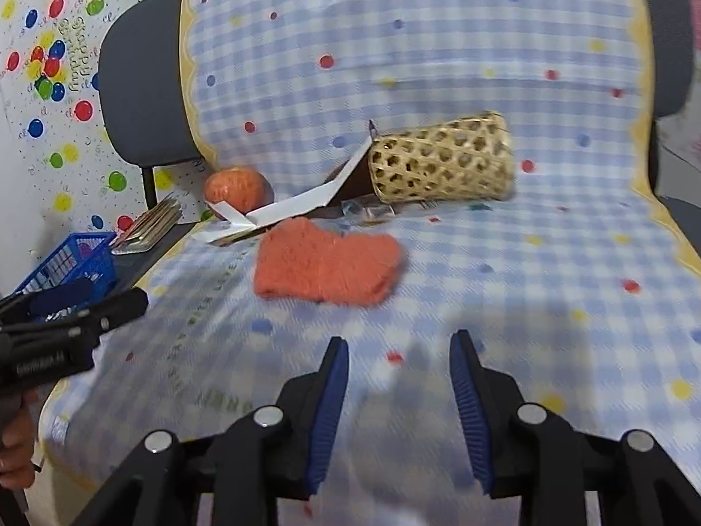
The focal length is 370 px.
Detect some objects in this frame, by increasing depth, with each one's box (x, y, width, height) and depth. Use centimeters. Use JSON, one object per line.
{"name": "orange fluffy cloth", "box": [254, 217, 149, 90], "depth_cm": 27.4}
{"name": "woven bamboo basket", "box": [369, 111, 145, 92], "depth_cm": 33.5}
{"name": "white paper strip", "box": [193, 136, 179, 107], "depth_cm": 41.7}

